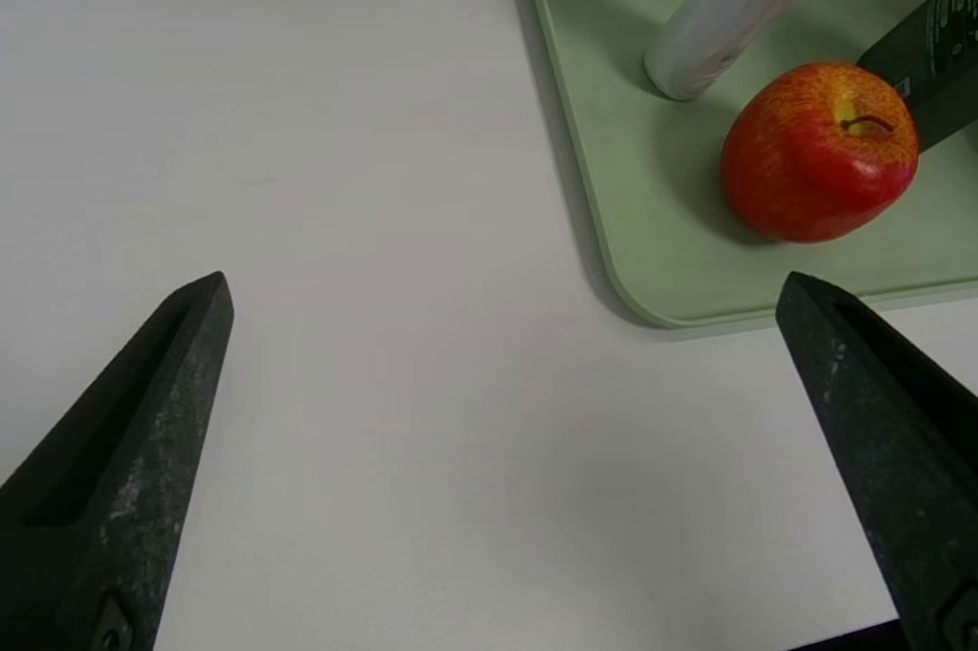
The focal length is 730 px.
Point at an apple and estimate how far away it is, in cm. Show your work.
Position in the image: (820, 151)
Edges: (764, 88), (870, 220)
Apparent size = √((870 - 764)² + (220 - 88)²) = 169 px
True size ≈ 7.4 cm
Depth = focal length · true size / apparent size = 730 · 7.4 / 169 = 32.0 cm
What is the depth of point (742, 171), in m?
0.340
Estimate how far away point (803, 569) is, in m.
0.320
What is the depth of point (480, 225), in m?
0.338
